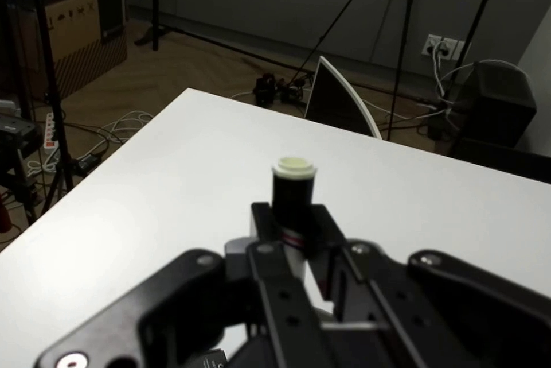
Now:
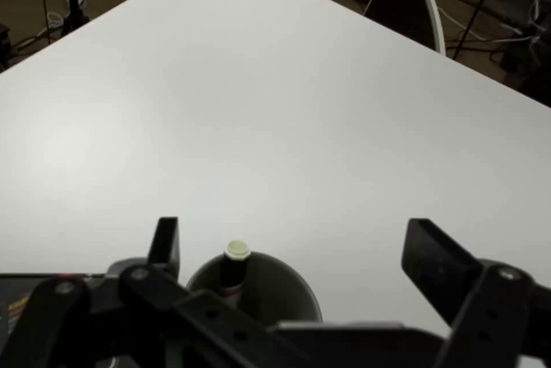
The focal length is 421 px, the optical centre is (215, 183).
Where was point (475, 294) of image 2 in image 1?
on the gripper
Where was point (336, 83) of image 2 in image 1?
hidden
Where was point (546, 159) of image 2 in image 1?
[482, 201]
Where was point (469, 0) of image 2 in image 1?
[386, 90]
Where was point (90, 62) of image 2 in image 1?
[111, 194]
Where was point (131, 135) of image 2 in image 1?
[158, 244]
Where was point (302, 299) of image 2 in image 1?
hidden
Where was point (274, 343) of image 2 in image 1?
on the gripper
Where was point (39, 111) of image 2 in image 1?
[80, 239]
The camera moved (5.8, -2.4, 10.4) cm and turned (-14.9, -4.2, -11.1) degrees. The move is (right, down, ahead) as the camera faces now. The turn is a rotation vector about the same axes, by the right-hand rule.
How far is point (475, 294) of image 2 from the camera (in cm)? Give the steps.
Match in image 1: it moves with the camera, so can't triangulate
Depth: about 9.9 cm
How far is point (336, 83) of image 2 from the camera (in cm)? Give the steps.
Match in image 1: hidden, so can't triangulate
Depth: about 57.3 cm
